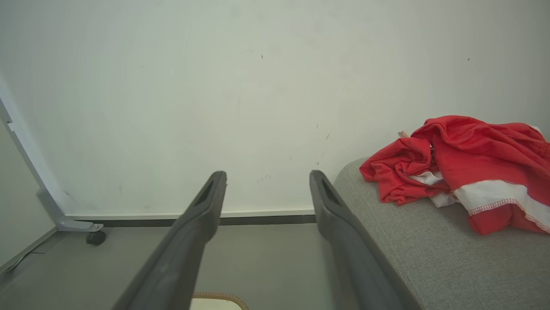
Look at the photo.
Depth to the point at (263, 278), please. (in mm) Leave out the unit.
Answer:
629
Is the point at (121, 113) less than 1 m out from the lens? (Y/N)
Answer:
Y
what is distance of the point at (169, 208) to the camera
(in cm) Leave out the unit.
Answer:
81.7
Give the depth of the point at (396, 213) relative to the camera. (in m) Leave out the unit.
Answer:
0.341
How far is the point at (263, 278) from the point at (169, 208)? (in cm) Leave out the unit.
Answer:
46.3
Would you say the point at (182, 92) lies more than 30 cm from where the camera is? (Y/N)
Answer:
Y
